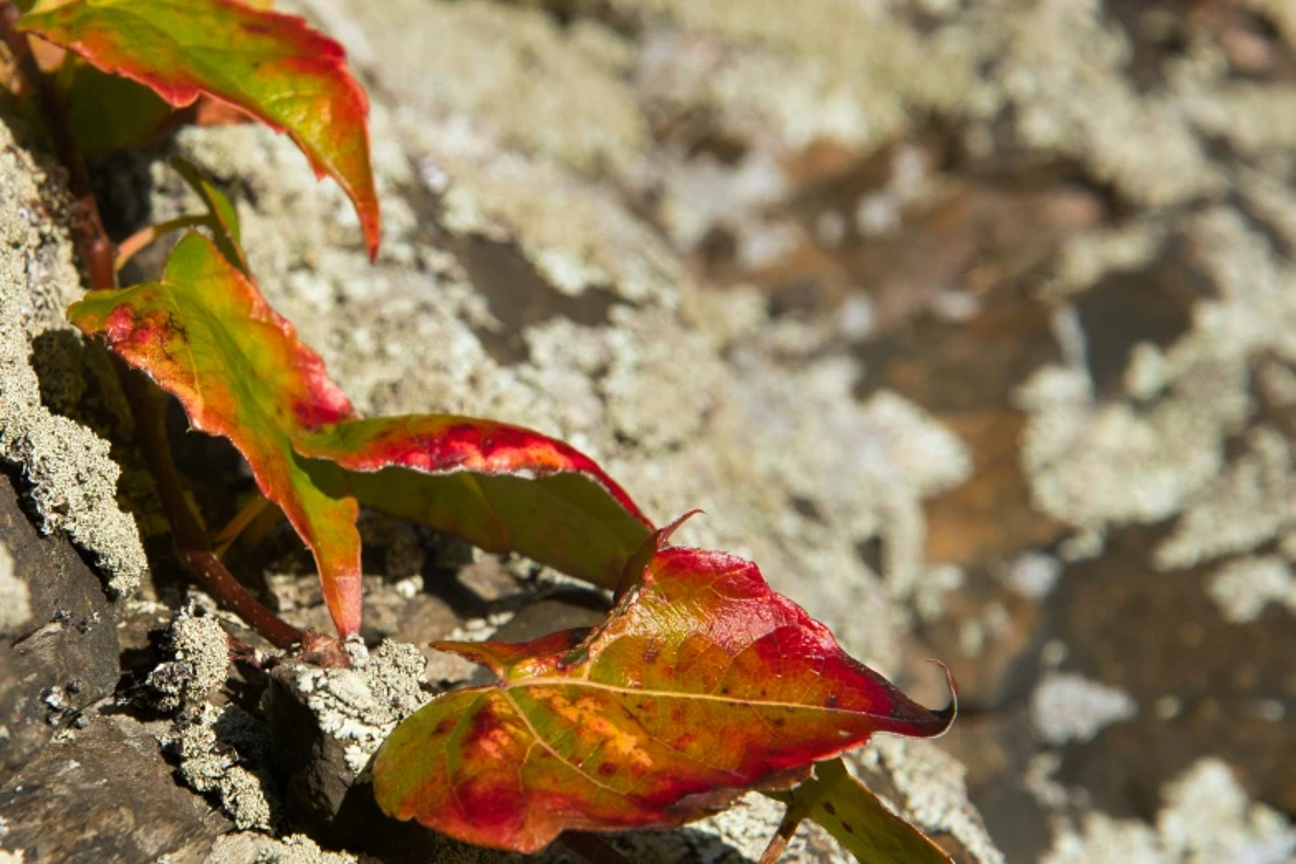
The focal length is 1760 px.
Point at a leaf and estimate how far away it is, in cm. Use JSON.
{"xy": [638, 712], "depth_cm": 15.7}
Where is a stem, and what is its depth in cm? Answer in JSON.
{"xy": [186, 515], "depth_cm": 18.0}
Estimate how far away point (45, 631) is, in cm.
15.9
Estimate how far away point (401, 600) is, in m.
0.20
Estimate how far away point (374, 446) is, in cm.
16.8
